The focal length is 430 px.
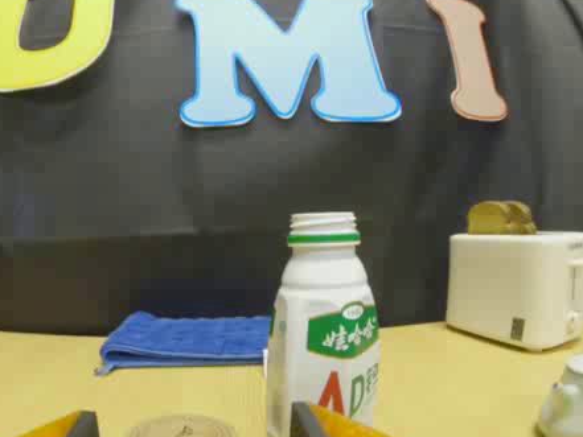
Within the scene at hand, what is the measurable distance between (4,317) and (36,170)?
30.7 centimetres

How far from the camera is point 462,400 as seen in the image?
39.2cm

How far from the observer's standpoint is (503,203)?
0.607m

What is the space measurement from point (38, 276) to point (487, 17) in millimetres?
1111

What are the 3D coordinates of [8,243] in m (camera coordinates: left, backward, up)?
(0.457, -0.576, -0.045)

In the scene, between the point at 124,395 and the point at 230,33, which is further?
the point at 230,33

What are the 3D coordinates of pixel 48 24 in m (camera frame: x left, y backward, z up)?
(0.414, -0.601, 0.416)

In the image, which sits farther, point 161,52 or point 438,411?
point 161,52

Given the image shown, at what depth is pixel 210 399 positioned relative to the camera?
41.3cm

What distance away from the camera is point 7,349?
20.31 inches

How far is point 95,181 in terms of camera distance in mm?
614

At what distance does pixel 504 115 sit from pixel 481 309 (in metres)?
0.454

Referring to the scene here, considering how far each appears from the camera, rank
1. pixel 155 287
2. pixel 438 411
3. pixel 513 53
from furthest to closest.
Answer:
pixel 513 53 → pixel 155 287 → pixel 438 411

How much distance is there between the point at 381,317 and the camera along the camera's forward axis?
28.57 inches

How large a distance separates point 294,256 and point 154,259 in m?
0.463

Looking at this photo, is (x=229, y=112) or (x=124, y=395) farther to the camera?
(x=229, y=112)

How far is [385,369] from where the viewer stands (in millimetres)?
512

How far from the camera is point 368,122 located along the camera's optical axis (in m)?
0.714

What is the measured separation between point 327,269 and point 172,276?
48.0cm

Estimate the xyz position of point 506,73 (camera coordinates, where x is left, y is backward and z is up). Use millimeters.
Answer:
(-493, -793, 352)

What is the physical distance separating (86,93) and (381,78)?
516mm

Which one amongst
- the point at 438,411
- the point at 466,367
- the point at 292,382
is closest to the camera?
the point at 292,382

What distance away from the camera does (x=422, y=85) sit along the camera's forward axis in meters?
0.740
